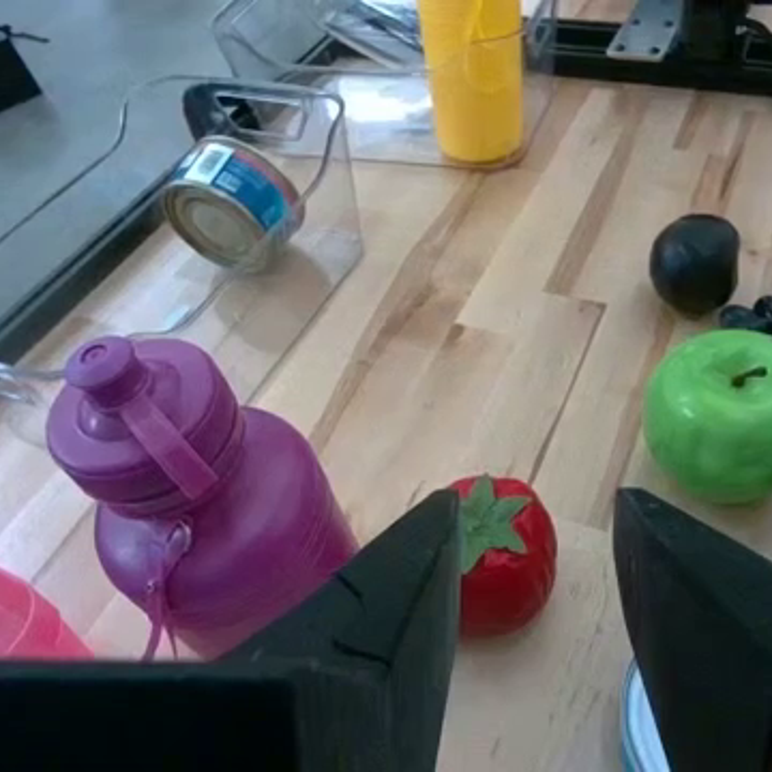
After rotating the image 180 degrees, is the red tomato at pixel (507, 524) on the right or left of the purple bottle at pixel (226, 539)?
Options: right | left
left
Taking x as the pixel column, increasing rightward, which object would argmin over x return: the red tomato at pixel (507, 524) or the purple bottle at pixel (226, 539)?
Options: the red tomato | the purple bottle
the purple bottle
